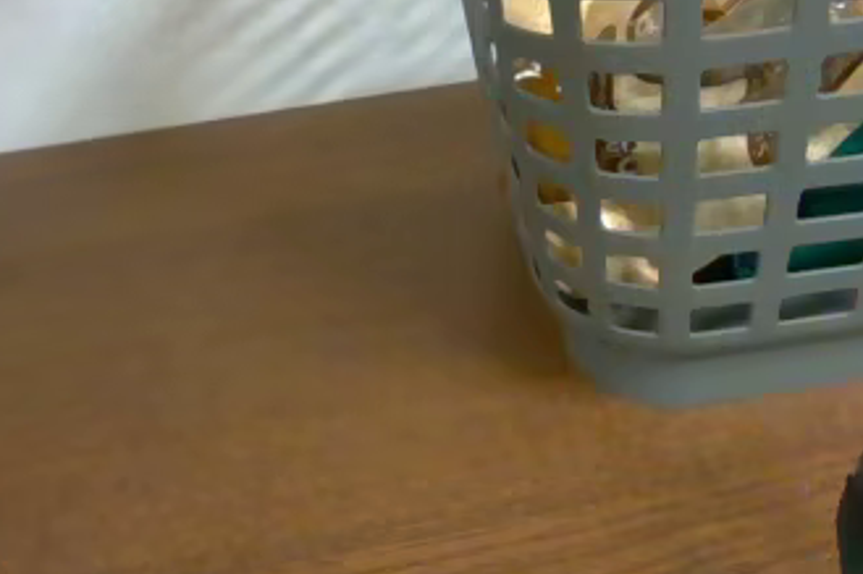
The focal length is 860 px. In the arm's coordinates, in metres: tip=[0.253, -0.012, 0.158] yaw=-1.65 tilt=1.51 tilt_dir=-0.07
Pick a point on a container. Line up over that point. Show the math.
Container: at (848, 339)
Going straight down, the gripper lands: below the image
Offset right in the image ≈ 0.139 m
Offset up in the image ≈ 0.181 m
Image right, in the arm's axes = (cos(yaw), sin(yaw)) = (cos(-1.65), sin(-1.65)) = (-0.079, -0.997)
Image up, in the arm's axes = (-sin(yaw), cos(yaw)) = (0.997, -0.079)
Move = offset right * image right + offset up * image up = 0.139 * (-0.079, -0.997) + 0.181 * (0.997, -0.079) = (0.169, -0.153) m
Target = tip + move = (0.253, -0.012) + (0.169, -0.153) = (0.422, -0.165) m
Length of the move = sqrt(0.169^2 + (-0.153)^2) = 0.228 m
Lined up to begin with (within 0.02 m)? 0.228 >= 0.02, so no
